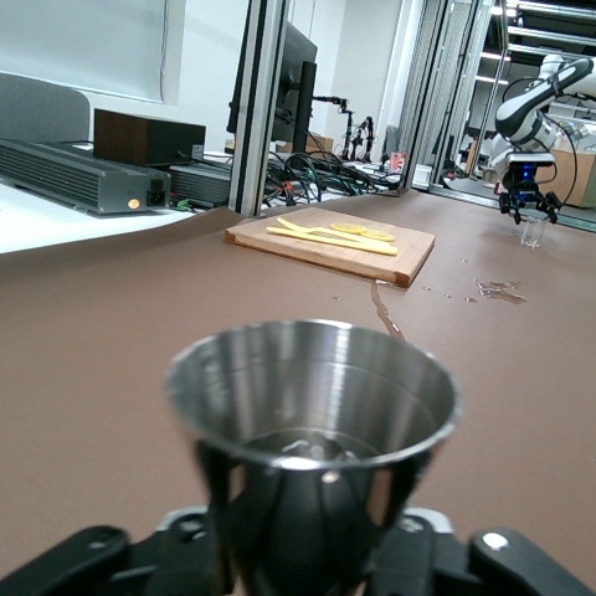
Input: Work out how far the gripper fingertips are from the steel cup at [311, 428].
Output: 5.2 centimeters
